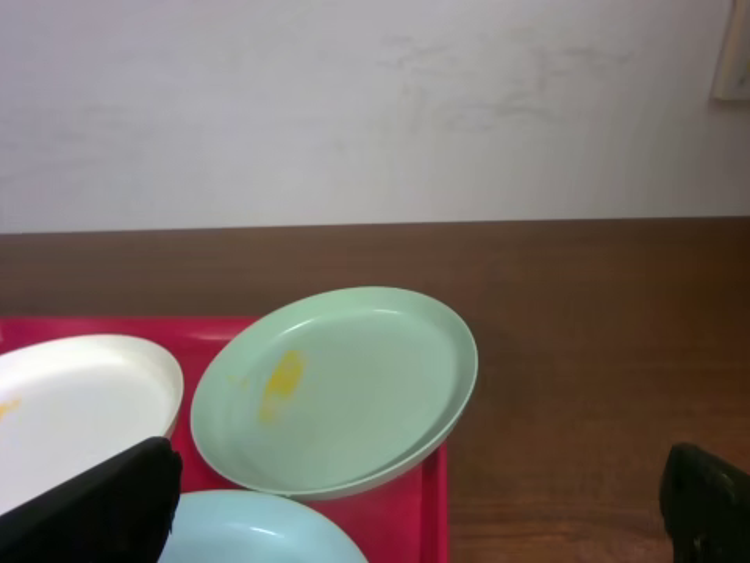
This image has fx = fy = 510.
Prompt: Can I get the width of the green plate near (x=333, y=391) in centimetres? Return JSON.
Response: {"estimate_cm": 18.5}

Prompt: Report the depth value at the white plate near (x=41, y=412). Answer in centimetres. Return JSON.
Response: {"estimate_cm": 34.6}

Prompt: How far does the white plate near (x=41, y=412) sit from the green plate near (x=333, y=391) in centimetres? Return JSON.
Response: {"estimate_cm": 20.2}

